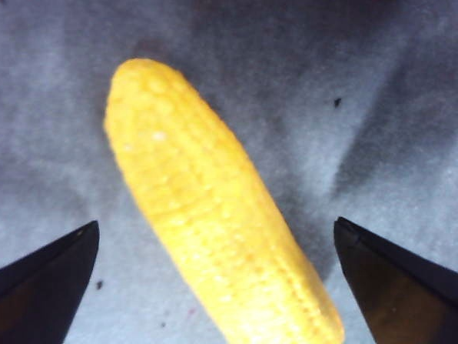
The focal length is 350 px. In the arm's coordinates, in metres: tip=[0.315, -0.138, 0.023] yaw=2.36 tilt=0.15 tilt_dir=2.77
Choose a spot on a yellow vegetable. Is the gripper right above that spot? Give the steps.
Yellow vegetable: at (199, 190)
Spot straight below the gripper: (217, 230)
Error right in the picture ≈ -0.008 m
Error up in the picture ≈ 0.026 m
Picture right, in the arm's axes = (cos(yaw), sin(yaw)) = (cos(2.36), sin(2.36)) = (-0.710, 0.704)
Picture up, in the arm's axes = (-sin(yaw), cos(yaw)) = (-0.704, -0.710)
Move = error right × picture right + error up × picture up = -0.008 × (-0.710, 0.704) + 0.026 × (-0.704, -0.710) = (-0.013, -0.024) m
Target = tip + move = (0.315, -0.138) + (-0.013, -0.024) = (0.302, -0.162) m
Distance to move = √((-0.013)² + (-0.024)²) = 0.027 m
Lined up (within 0.02 m)? 0.027 ≥ 0.02, so no
